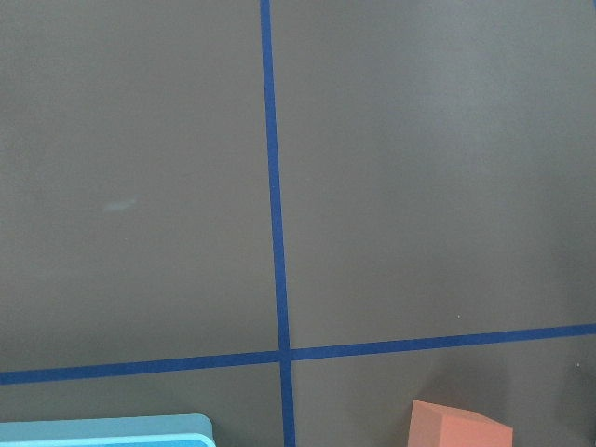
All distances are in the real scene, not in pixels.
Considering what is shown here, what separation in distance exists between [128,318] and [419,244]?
0.254 metres

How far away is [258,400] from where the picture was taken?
0.347 m

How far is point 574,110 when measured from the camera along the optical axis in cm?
43.7

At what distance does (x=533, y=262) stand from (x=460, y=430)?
7.17 inches

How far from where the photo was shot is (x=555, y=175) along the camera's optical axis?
1.381 feet

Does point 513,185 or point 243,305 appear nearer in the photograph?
point 243,305

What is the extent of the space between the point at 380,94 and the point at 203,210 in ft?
0.649

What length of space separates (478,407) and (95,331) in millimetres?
324

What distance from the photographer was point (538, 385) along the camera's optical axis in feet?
1.257

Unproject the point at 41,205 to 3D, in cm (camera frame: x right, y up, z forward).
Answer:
(-20.6, 1.6, 34.7)

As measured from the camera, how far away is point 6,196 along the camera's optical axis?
1.130ft

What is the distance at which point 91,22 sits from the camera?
0.379m

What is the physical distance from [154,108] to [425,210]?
25.7 cm

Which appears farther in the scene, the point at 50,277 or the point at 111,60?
the point at 111,60

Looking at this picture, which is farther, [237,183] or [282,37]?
[282,37]

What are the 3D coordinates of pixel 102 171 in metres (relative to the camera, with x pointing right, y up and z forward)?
(-0.162, 0.044, 0.359)

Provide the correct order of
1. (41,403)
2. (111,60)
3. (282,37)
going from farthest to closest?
(282,37)
(111,60)
(41,403)

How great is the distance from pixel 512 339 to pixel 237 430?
0.826ft

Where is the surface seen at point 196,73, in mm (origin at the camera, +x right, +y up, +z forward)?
(-90, 136, 385)

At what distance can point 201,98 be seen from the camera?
1.253 ft

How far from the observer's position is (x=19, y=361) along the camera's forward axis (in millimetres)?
325

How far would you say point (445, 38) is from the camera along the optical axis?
430 mm

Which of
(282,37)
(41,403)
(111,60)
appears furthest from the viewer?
(282,37)
